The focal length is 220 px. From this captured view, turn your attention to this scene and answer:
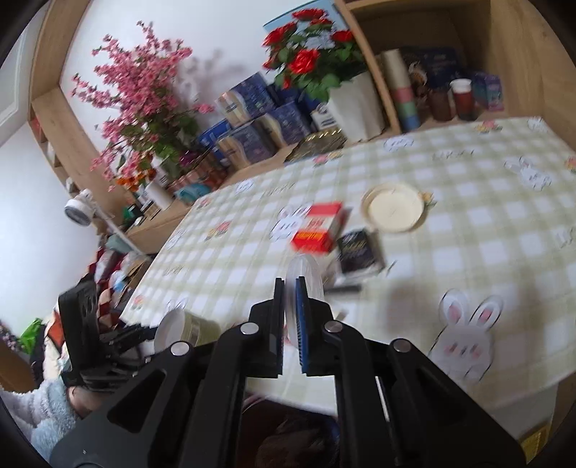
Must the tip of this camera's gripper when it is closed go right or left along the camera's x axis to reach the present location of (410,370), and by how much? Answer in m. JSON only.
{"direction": "right", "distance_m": 0.038}

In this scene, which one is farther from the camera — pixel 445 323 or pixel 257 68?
pixel 257 68

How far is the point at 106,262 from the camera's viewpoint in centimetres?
143.4

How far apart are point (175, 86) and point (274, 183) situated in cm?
93.3

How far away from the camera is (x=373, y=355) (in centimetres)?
6.8

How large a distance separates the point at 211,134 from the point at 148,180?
524mm

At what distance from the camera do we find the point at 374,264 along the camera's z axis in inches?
9.82

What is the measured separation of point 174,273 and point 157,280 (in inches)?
3.30

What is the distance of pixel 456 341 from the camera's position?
0.487 feet

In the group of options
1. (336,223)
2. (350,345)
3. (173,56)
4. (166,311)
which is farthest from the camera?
(173,56)

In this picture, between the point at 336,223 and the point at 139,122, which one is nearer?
the point at 336,223

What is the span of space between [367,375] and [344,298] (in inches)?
8.21

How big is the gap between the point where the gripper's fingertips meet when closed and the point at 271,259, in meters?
0.24

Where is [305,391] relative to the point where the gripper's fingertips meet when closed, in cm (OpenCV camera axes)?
(1.6, 13.4, 6.0)

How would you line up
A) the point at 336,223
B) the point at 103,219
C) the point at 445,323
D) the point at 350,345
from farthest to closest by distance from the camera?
the point at 103,219
the point at 336,223
the point at 445,323
the point at 350,345

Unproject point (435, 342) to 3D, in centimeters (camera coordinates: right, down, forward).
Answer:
(14.4, 10.9, 16.1)

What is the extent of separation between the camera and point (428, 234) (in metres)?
0.25

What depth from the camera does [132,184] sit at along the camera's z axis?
3.653ft

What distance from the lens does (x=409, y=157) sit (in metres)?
0.39

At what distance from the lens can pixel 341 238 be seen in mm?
297

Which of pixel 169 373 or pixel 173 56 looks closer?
pixel 169 373

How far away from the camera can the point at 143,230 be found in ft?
4.33

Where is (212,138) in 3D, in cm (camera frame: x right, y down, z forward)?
(-38.1, -46.4, 100.2)

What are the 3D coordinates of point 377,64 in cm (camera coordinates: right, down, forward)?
(21.2, -39.6, 38.9)

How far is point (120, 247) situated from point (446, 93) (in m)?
2.31

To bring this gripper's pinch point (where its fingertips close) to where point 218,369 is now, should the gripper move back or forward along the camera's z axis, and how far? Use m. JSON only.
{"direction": "back", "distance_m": 0.074}

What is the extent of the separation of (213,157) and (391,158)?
794mm
